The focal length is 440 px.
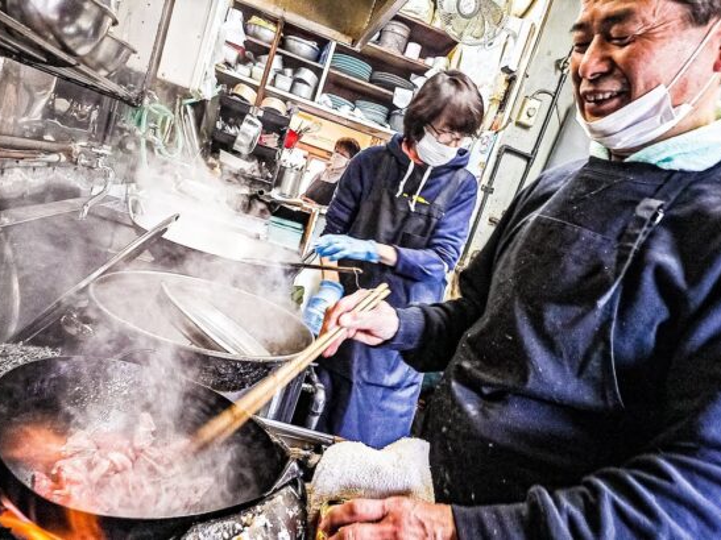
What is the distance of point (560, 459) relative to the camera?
1132mm

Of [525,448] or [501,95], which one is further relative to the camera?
[501,95]

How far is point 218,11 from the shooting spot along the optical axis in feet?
10.1

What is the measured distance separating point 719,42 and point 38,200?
250 cm

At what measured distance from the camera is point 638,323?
3.59ft

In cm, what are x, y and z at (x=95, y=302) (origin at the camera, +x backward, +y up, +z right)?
(-132, -10, -82)

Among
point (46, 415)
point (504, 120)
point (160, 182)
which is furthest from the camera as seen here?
point (504, 120)

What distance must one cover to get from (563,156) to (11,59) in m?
7.32

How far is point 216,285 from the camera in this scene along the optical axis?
191 centimetres

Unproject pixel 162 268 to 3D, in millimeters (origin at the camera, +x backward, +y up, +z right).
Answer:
(-2317, 10, -1070)

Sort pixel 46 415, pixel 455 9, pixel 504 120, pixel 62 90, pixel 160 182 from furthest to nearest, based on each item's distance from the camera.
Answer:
pixel 504 120, pixel 455 9, pixel 160 182, pixel 62 90, pixel 46 415

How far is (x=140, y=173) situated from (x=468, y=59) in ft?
17.8

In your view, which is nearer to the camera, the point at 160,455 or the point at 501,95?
the point at 160,455

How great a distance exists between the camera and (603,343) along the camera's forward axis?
1.12 meters

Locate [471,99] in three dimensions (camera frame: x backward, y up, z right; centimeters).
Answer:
(-283, 108, 69)

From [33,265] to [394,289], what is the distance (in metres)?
2.03

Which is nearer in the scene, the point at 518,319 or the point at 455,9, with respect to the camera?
the point at 518,319

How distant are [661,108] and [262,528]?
1383mm

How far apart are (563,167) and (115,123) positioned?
8.98ft

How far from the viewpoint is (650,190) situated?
122 cm

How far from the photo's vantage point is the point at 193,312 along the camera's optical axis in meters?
1.56

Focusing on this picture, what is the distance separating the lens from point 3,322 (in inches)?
60.1

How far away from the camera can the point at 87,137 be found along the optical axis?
245 cm
